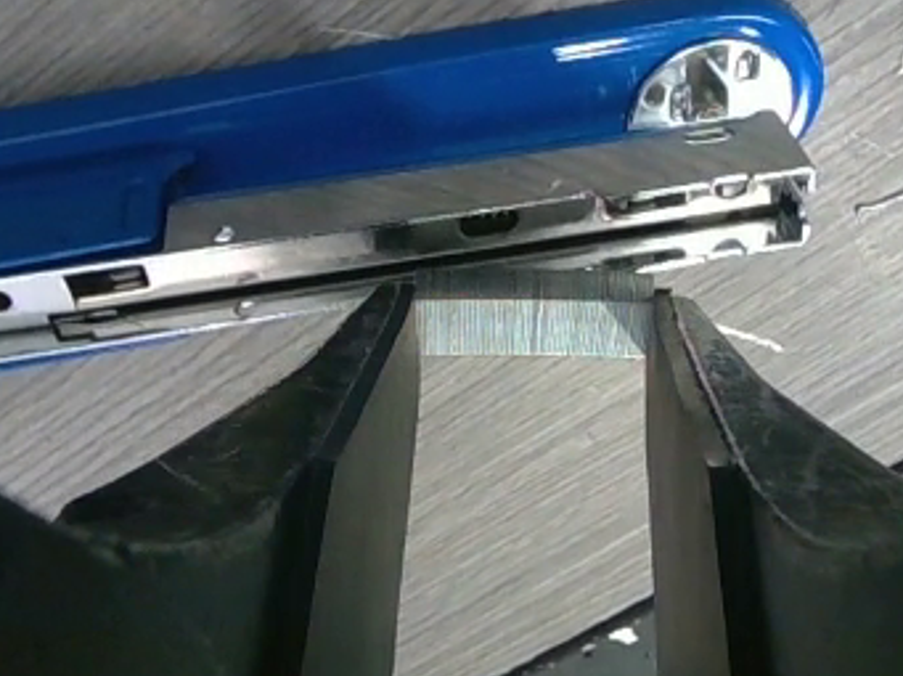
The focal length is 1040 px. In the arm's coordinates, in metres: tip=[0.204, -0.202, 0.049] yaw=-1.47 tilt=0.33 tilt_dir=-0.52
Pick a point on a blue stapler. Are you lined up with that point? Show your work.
Blue stapler: pixel (623, 133)
Where the gripper would land: (522, 307)
Error right in the image ≈ 0.022 m
Error up in the image ≈ 0.011 m
Image right, in the arm's axes = (cos(yaw), sin(yaw)) = (cos(-1.47), sin(-1.47)) = (0.101, -0.995)
Image up, in the arm's axes = (-sin(yaw), cos(yaw)) = (0.995, 0.101)
Move = error right × image right + error up × image up = 0.022 × (0.101, -0.995) + 0.011 × (0.995, 0.101) = (0.013, -0.021) m
New position = tip + move = (0.204, -0.202) + (0.013, -0.021) = (0.217, -0.223) m
Distance to move = √(0.013² + (-0.021)²) = 0.025 m
Lined up (within 0.02 m)? 0.025 ≥ 0.02, so no
